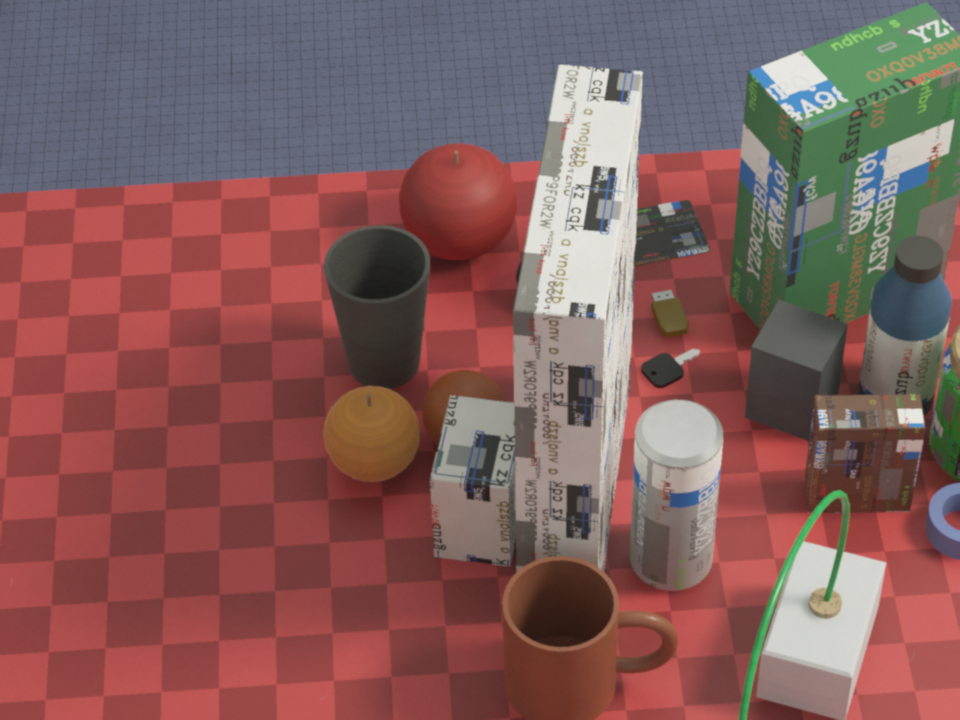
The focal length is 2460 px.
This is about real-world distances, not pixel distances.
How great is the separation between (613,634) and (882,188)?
14.66 inches

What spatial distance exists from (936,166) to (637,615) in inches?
15.40

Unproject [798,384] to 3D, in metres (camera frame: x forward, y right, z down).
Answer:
(1.613, 0.209, 0.016)

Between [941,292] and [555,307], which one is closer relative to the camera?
[555,307]

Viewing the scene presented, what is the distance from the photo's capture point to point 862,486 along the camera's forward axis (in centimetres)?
158.7

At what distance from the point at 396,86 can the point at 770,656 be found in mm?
1682

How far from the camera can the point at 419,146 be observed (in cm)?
298.2

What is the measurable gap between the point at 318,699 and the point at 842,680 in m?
0.321

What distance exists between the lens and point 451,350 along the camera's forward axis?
5.604 feet

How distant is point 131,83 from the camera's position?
306.6 centimetres

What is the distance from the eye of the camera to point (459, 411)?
156.4 centimetres

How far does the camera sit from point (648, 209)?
70.61 inches

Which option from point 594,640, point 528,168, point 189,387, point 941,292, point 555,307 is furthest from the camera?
point 528,168

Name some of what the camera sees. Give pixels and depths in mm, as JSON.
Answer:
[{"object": "can", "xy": [675, 494], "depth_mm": 1490}, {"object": "plug", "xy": [669, 314], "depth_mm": 1716}]

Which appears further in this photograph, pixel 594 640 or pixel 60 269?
pixel 60 269

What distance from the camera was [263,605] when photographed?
61.76 inches

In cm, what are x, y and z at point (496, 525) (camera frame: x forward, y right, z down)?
(155.3, 1.0, 10.5)

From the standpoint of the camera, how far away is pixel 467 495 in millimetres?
1535
